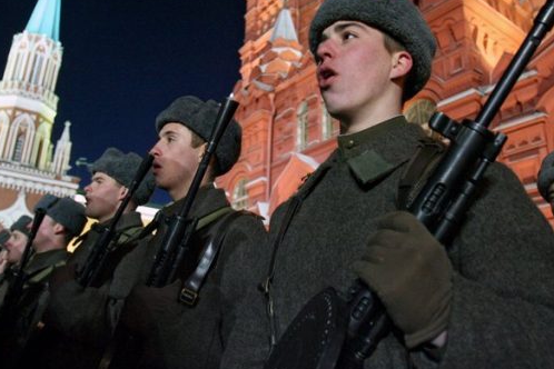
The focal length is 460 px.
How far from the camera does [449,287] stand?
1.11m

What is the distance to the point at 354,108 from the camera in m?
1.81

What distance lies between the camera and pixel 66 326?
320cm

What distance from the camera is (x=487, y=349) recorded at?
3.50 ft

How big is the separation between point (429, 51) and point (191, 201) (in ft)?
4.99

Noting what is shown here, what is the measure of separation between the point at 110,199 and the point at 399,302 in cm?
443

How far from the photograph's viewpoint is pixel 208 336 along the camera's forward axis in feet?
7.96

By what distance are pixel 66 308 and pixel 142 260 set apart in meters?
0.59

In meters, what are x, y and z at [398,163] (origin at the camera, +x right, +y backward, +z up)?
(0.41, -1.56, 0.07)

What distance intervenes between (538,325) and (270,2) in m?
27.7

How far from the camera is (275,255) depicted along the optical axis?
69.4 inches

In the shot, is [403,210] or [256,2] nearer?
[403,210]

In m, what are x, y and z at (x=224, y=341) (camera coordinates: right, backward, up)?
(-0.28, -2.52, -0.84)

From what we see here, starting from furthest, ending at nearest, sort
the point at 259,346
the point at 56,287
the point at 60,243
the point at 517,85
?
1. the point at 517,85
2. the point at 60,243
3. the point at 56,287
4. the point at 259,346

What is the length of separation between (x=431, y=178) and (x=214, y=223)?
72.1 inches

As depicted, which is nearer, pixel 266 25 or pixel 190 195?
pixel 190 195

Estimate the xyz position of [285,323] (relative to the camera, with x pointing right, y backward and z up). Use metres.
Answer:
(0.03, -1.58, -0.47)

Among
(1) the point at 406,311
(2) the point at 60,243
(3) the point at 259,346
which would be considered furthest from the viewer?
(2) the point at 60,243

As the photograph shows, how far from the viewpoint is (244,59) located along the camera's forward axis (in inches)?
1075

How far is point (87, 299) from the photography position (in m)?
3.22

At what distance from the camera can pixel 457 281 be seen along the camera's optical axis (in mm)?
1128

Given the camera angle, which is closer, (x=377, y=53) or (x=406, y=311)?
(x=406, y=311)

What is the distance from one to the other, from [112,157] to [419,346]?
4.56 metres
